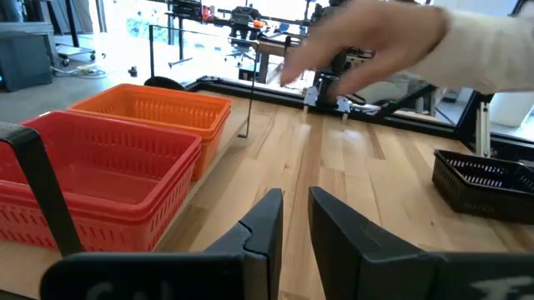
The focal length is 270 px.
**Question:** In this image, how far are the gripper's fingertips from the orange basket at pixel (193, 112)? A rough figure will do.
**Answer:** Approx. 12 in

